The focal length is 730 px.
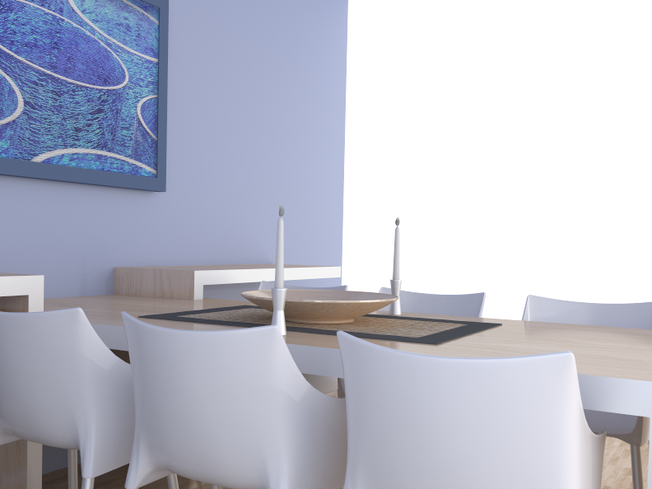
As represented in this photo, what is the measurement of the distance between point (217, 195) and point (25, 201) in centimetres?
123

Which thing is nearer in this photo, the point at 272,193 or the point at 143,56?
the point at 143,56

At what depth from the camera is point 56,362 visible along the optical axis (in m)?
1.78

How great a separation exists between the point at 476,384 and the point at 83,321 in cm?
101

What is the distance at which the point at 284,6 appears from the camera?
4.43 meters

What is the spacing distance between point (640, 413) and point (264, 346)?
0.73 m

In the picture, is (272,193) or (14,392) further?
(272,193)

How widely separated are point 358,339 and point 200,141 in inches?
102

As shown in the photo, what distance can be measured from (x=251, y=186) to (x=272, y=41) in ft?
2.89

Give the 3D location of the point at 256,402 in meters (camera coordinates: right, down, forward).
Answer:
(-0.15, 0.33, 1.51)

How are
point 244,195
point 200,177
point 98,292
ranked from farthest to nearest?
point 244,195 → point 200,177 → point 98,292

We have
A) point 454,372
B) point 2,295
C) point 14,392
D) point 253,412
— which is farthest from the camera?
point 2,295

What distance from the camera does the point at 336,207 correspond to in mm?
5055

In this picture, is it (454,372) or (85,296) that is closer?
(454,372)

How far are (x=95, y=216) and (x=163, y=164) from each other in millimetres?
440

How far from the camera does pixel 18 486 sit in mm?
2315

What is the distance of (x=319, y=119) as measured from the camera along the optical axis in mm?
4822

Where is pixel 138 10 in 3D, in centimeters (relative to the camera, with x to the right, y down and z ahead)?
(-83, -104, 326)

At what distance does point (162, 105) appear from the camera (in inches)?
134

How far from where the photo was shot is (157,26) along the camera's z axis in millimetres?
3368

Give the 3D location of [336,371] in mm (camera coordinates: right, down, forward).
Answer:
(24, 295, 1684)

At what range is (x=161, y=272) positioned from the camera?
3.10 m

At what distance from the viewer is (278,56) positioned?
4.39 metres
